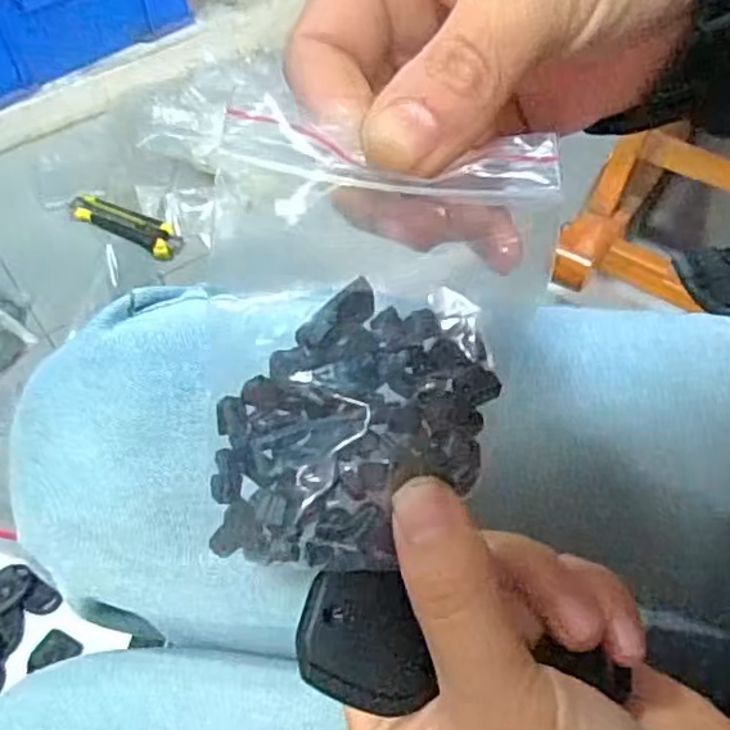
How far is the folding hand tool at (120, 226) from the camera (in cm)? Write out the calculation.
Edges: (73, 198), (180, 251)
True size across the line of sight ≈ 13.0 cm
Apparent size = √((180 - 73)² + (251 - 198)²) = 119 px
Focal length ≈ 770 px
Depth = focal length · true size / apparent size = 770 · 13.0 / 119 = 84.1 cm
